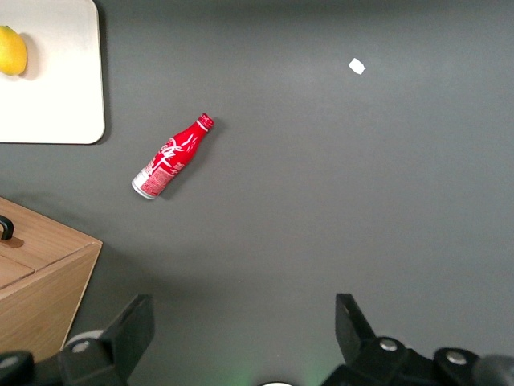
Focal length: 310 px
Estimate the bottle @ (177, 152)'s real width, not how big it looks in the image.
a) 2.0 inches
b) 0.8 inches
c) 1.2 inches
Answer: a)
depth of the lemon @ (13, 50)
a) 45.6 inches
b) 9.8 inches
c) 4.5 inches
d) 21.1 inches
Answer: d)
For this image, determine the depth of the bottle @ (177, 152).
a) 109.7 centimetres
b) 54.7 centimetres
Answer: b)
